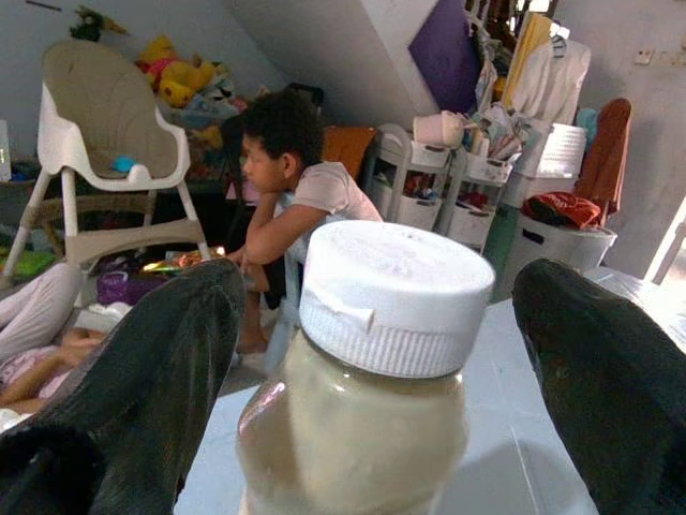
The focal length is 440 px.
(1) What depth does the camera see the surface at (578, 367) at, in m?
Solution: 0.076 metres
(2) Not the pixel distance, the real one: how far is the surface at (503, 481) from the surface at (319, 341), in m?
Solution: 0.204 metres
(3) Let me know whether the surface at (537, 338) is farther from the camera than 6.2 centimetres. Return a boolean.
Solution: True
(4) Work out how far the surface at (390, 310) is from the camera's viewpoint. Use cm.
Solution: 7.5 centimetres
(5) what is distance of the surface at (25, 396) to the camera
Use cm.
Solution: 80.4 centimetres
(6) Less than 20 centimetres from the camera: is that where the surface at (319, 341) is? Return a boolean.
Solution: True
